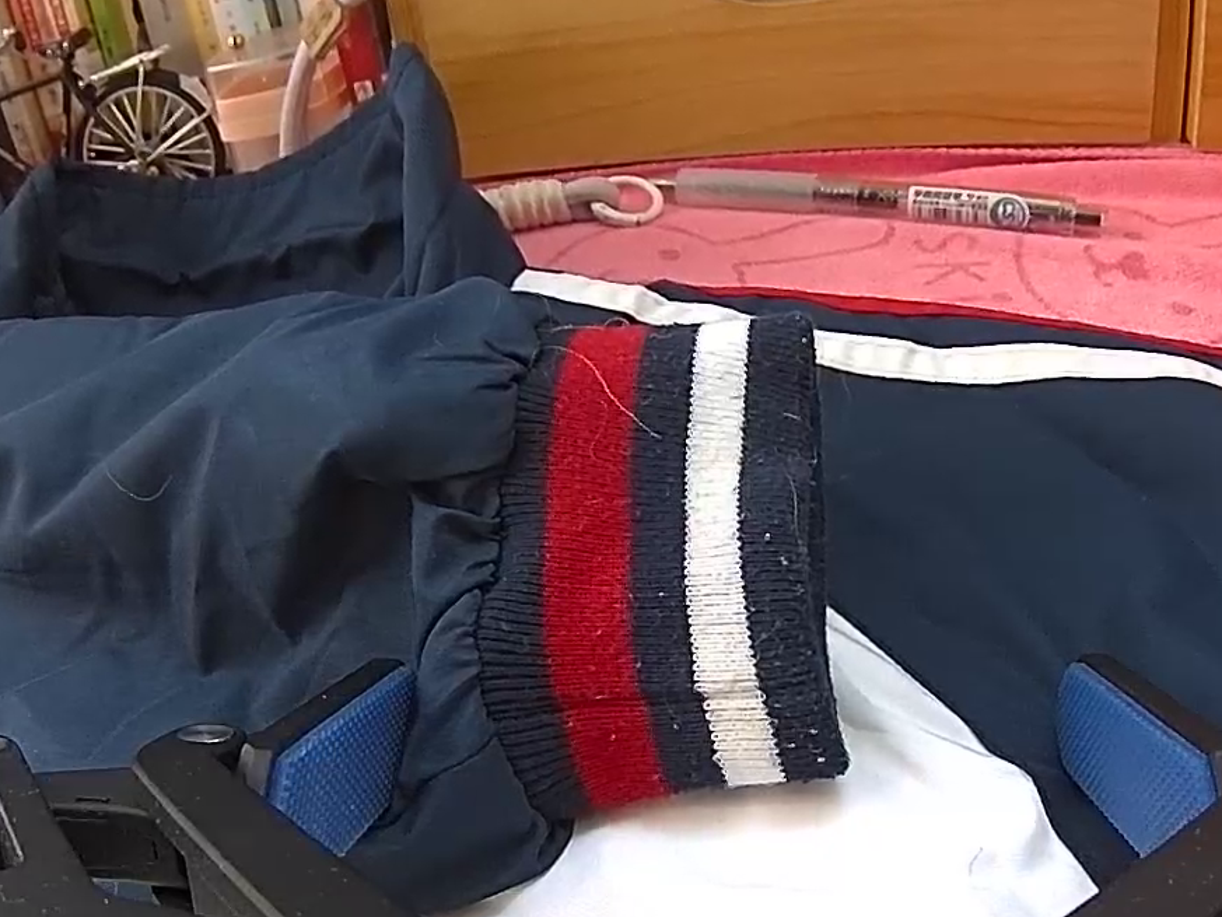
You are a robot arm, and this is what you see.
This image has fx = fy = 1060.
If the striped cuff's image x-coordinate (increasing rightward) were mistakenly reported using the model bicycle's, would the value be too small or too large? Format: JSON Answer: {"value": "too small"}
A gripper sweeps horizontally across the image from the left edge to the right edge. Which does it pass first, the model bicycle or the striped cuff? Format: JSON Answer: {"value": "the model bicycle"}
